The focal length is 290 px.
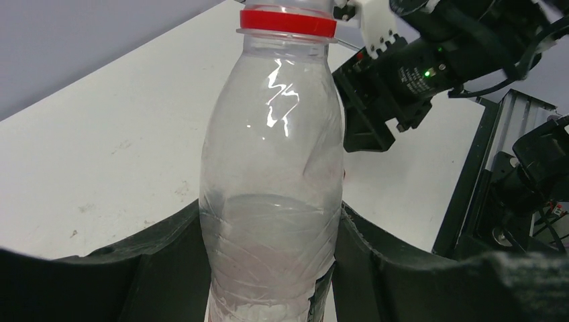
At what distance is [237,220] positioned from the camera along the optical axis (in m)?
0.10

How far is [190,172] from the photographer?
46.4 cm

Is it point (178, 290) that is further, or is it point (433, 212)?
point (433, 212)

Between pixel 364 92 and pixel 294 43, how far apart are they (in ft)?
0.74

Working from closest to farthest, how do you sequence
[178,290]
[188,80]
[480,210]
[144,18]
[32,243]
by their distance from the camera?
[178,290]
[32,243]
[480,210]
[188,80]
[144,18]

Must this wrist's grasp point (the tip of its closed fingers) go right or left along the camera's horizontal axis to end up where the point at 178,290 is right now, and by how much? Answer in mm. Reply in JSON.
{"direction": "left", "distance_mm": 26}

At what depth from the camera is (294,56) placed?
92 mm

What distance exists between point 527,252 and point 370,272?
0.49 m

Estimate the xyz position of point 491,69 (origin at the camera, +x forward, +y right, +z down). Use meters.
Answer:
(0.231, 0.168, -0.077)

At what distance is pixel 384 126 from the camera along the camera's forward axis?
0.31 m

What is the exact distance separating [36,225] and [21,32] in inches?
12.53

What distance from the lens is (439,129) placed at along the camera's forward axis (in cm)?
56.0

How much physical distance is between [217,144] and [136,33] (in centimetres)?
67.7

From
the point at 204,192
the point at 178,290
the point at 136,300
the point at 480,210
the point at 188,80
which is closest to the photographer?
the point at 136,300

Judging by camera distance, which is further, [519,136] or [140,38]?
[140,38]

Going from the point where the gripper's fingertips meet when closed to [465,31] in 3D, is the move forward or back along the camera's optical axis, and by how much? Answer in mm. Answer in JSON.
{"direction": "forward", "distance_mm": 60}

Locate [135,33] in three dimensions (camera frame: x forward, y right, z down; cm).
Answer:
(63.5, -32.4, -29.0)

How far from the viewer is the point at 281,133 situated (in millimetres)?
93

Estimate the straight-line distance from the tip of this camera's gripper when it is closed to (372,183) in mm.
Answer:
359

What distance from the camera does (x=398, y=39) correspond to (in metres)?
0.31

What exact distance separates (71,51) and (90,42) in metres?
0.04

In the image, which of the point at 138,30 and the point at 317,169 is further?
the point at 138,30

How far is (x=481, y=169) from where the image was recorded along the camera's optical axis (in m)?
0.51

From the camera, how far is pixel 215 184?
0.10 meters

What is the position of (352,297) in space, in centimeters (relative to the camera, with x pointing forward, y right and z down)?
(8.9, 2.1, 4.1)

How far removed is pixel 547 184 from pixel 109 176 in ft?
2.01

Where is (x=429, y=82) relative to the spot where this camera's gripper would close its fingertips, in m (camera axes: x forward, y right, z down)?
(0.118, 0.142, -0.094)
